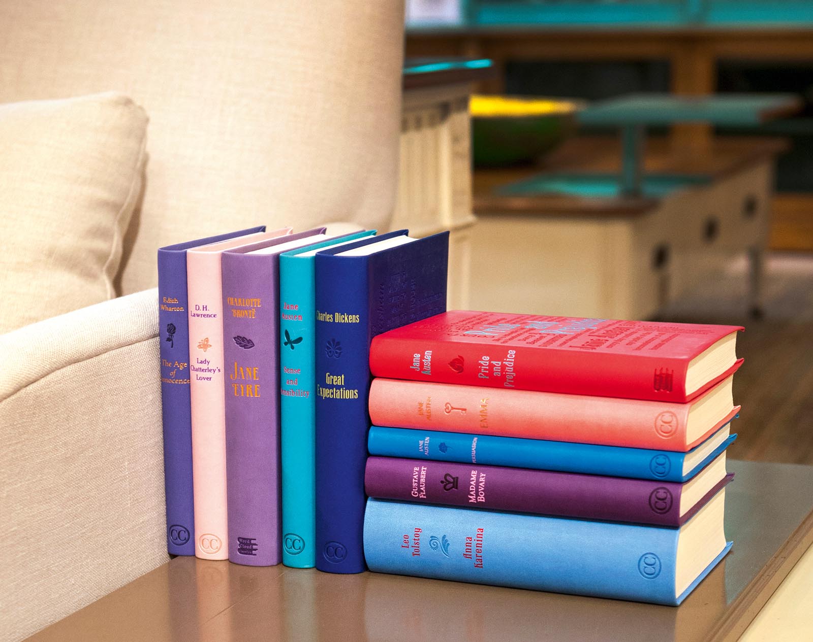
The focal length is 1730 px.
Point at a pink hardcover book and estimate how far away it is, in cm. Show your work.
Location: (551, 415)
Endpoints: (369, 405), (727, 421)
Size in pixels = √((727 − 369)² + (421 − 405)²) = 358 px
Real size ≈ 19.7 cm
Depth = focal length × real size ÷ size in pixels = 1730 × 19.7 ÷ 358 = 95.2 cm
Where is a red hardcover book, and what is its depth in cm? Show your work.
Location: (559, 356)
Endpoints: (370, 349), (741, 362)
Size in pixels = √((741 − 370)² + (362 − 349)²) = 371 px
Real size ≈ 20.7 cm
Depth = focal length × real size ÷ size in pixels = 1730 × 20.7 ÷ 371 = 96.5 cm
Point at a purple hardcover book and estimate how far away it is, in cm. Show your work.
Location: (543, 490)
Endpoints: (364, 479), (709, 499)
Size in pixels = √((709 − 364)² + (499 − 479)²) = 346 px
Real size ≈ 19.1 cm
Depth = focal length × real size ÷ size in pixels = 1730 × 19.1 ÷ 346 = 95.5 cm
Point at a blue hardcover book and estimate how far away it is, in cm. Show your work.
Location: (546, 453)
Endpoints: (368, 443), (715, 456)
Size in pixels = √((715 − 368)² + (456 − 443)²) = 347 px
Real size ≈ 19.3 cm
Depth = focal length × real size ÷ size in pixels = 1730 × 19.3 ÷ 347 = 96.2 cm
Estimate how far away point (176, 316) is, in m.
1.024
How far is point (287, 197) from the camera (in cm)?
131.6
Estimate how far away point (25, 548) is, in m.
0.957
